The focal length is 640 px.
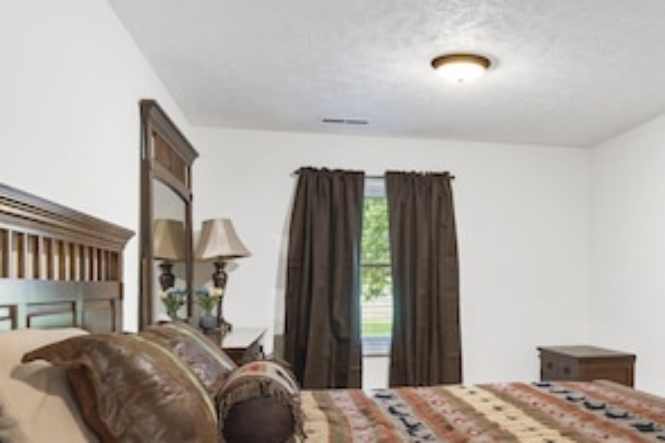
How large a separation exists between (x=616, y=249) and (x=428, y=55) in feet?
7.78

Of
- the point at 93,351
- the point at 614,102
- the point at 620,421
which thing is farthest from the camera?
the point at 614,102

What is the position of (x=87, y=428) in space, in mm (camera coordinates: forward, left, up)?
(1635, 553, -494)

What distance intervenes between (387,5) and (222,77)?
1.35 m

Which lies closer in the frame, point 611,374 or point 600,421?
point 600,421

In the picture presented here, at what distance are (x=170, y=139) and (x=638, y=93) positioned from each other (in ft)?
8.81

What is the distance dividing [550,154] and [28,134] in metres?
3.99

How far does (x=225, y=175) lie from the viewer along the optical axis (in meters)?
5.07

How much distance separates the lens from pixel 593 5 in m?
2.58

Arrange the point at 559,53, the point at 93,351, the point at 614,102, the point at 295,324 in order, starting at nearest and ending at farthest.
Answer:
the point at 93,351 → the point at 559,53 → the point at 614,102 → the point at 295,324

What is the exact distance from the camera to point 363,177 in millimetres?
5008

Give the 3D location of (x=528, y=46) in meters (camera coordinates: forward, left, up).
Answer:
(3.04, -0.94, 0.83)

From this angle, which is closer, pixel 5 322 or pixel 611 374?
pixel 5 322

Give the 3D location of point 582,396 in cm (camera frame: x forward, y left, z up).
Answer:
(244, -102, -72)

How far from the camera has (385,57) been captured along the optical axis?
3.32 metres

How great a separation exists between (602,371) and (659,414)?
7.59 ft

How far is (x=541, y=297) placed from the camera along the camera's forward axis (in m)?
5.06

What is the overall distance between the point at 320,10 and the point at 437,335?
282 cm

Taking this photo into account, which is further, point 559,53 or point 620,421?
point 559,53

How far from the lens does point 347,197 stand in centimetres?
499

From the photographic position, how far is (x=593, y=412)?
2135 millimetres

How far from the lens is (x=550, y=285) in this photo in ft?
16.6

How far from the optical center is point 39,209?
2037 millimetres
